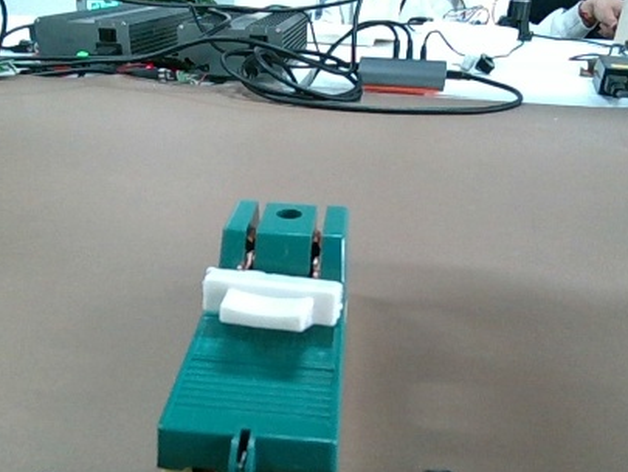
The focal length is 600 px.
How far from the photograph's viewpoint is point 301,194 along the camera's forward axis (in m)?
0.362

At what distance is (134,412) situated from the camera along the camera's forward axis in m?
0.183

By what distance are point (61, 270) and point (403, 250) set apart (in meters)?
0.160

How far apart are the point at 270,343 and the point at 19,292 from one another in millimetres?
136

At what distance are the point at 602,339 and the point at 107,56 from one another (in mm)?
587

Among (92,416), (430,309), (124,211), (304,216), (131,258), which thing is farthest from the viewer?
(124,211)

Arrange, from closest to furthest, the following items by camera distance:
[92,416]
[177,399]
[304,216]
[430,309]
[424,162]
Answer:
[177,399] → [92,416] → [304,216] → [430,309] → [424,162]

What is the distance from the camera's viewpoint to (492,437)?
179 mm

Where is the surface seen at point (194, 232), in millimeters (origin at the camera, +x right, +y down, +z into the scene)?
(-61, -2, 307)

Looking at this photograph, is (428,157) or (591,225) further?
(428,157)

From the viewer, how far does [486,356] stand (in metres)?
0.218

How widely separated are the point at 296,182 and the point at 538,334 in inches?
7.56

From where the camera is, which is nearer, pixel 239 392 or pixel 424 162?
pixel 239 392

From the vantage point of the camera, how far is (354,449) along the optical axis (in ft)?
0.564

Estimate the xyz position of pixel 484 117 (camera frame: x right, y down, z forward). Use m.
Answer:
(0.152, -0.105, 0.552)

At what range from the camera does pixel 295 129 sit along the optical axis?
49.4 cm

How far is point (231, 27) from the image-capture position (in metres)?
0.699

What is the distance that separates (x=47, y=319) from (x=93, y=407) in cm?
6.1

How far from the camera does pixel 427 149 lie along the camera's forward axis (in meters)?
0.455

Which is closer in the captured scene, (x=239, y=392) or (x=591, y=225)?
(x=239, y=392)

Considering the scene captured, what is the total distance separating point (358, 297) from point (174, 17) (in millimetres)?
626

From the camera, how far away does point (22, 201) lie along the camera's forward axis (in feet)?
1.112

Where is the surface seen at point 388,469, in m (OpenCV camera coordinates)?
(0.021, 0.066, 0.165)
